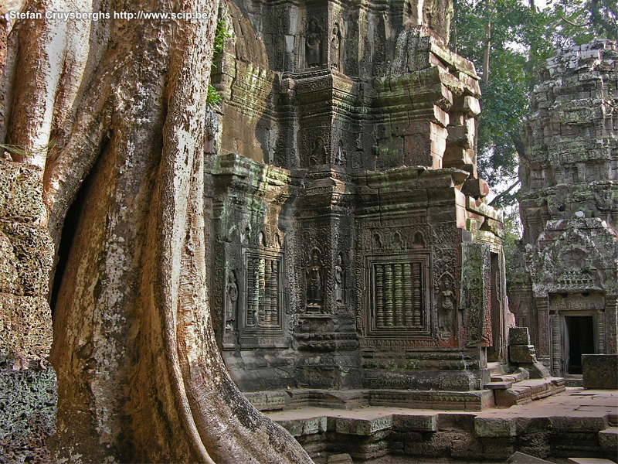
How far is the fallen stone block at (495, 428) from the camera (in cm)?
664.8
